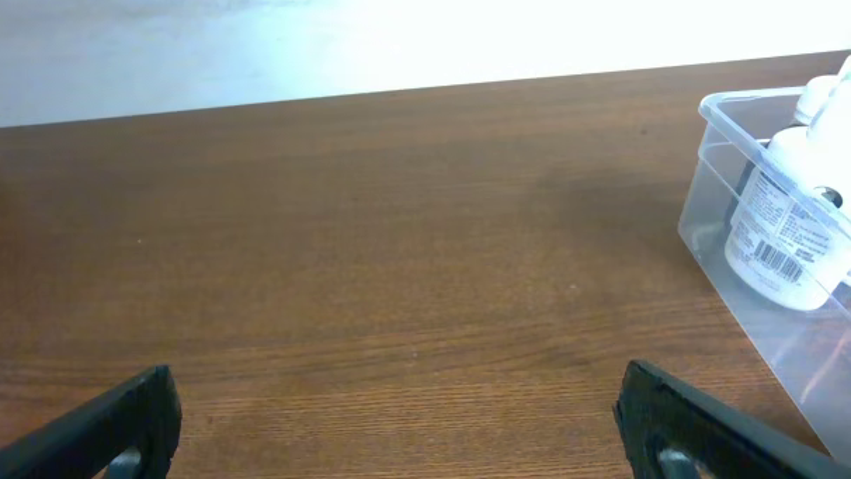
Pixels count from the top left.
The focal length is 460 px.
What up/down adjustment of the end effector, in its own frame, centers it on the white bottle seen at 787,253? 43 mm down
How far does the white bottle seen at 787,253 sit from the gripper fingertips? 245 mm
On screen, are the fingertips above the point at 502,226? no
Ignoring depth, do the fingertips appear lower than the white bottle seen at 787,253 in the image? yes
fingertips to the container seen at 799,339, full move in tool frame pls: 201 mm right, then 79 mm down, then 109 mm forward
